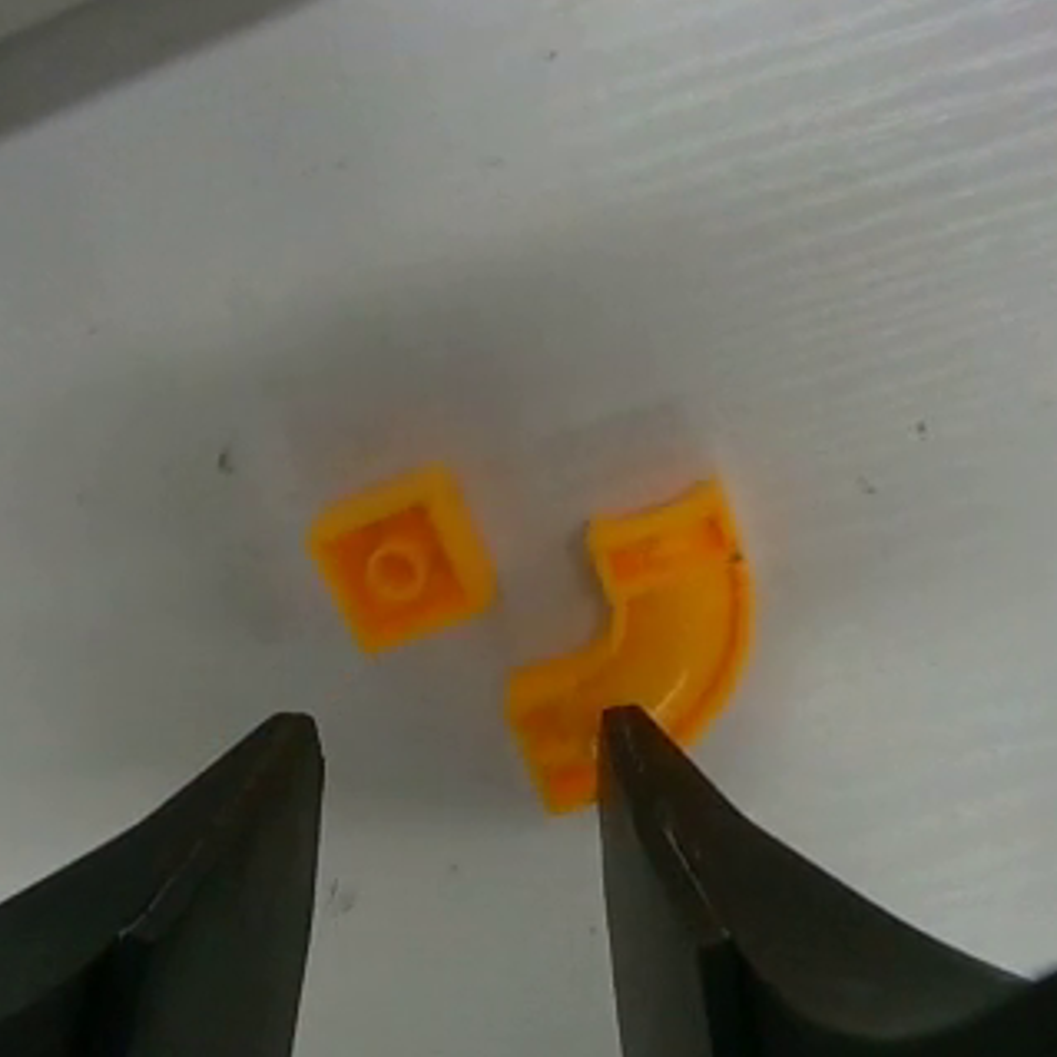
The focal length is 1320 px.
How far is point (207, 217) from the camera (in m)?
0.14
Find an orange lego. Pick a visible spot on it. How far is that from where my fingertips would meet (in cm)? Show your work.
Where the fingertips would meet: pixel (457, 739), depth ≈ 14.9 cm
Orange lego: pixel (399, 551), depth ≈ 14.7 cm
Ahead = object depth - fingertip depth = 14.7 - 14.9 = -0.2 cm
Right of the fingertips ≈ -0.6 cm
Down from the fingertips ≈ -2.1 cm
Total distance = sqrt(ahead^2 + right^2 + down^2) = sqrt((-0.2)^2 + (-0.6)^2 + (-2.1)^2) = 2.2 cm
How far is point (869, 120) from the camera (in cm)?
13.4
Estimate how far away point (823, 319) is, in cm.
14.2
